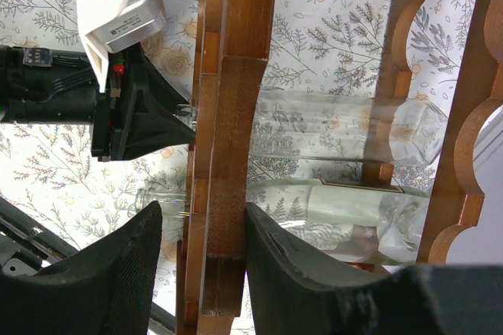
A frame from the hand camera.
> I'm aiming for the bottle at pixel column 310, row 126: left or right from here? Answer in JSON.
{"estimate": "right"}
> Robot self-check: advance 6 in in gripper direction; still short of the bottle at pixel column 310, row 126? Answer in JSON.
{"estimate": true}
